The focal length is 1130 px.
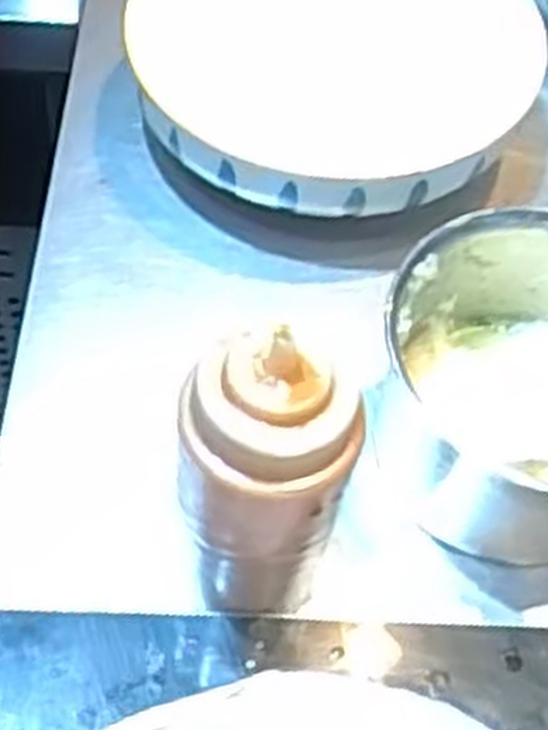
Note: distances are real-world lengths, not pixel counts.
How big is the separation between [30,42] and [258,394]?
437 millimetres

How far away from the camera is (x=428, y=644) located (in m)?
0.484

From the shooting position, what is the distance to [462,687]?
18.73 inches

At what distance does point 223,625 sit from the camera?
47.7 cm

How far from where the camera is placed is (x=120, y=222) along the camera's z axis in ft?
2.066

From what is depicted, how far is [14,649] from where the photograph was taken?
46.1 centimetres

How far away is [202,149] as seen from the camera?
59.3 centimetres

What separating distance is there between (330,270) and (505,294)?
3.92 inches

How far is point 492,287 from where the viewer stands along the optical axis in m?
0.560

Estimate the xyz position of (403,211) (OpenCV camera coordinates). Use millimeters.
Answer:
(67, -82, 606)

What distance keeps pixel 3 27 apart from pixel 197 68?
0.145m

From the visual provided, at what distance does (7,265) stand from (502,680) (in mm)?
598

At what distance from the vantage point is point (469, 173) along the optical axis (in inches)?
23.68

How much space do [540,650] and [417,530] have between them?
0.269 ft

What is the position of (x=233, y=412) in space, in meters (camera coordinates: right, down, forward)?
(-0.014, 0.016, 0.384)

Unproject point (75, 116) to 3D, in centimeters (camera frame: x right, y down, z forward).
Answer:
(-12.0, -15.1, 67.0)

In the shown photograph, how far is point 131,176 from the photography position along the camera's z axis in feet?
2.123
